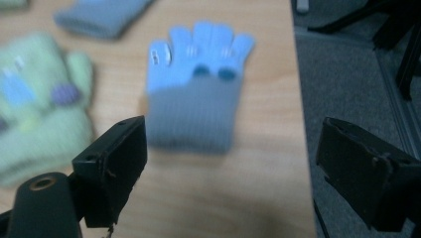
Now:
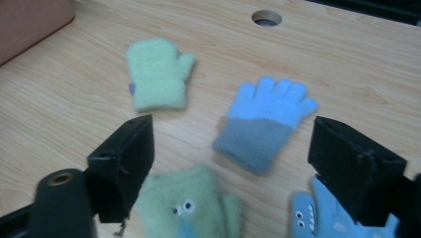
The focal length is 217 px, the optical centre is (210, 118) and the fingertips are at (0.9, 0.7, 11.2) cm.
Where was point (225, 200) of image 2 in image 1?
[69, 58]
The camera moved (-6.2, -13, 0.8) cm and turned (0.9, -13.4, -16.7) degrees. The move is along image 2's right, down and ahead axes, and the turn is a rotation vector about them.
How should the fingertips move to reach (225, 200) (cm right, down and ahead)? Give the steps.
Same point in image 1: (69, 58)
Lens distortion: small
With the camera's turn undone = (69, 58) rotated by (-0.9, 13.4, 16.7) degrees = (152, 40)
Parallax in y = 40 - 200 = -160 px
Pixels from centre = 40 - 118 = -78 px
Depth = (focal length * move down - pixels from centre * move ahead) / parallax = (217 * (-13) - (-78) * 0.8) / (-160) = (-2821 - (-62.4)) / (-160) = -2758.6 / (-160) = 17.2 cm
Right of the camera = (x - centre x) * depth / focal length = (225 - 210) * 17.2 / 217 = 1.2 cm
Down from the camera = (y - centre y) * depth / focal length = (200 - 118) * 17.2 / 217 = 6.5 cm
Offset = (right, down, depth) - fingertips = (1.2, 6.5, 17.2) - (0.9, 0.7, 11.2) = (0.3, 5.8, 6.0) cm
Would the fingertips close on that exact spot? no
